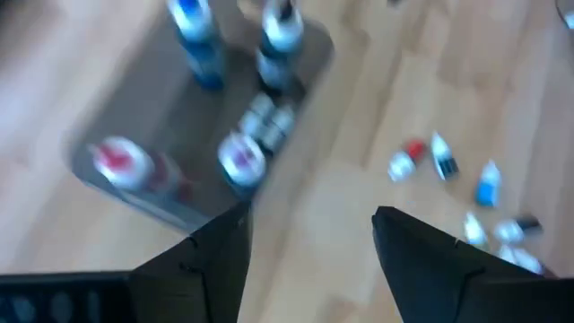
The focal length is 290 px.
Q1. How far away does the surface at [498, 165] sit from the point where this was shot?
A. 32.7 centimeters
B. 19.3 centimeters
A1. A

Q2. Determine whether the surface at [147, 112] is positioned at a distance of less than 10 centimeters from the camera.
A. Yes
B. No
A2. B

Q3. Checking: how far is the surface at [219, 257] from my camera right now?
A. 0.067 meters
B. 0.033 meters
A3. A

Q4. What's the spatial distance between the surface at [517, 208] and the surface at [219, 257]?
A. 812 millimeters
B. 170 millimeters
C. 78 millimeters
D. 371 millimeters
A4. D

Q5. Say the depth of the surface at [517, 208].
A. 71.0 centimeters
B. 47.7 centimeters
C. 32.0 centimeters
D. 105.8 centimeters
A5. C

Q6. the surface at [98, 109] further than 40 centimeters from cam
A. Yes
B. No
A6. B

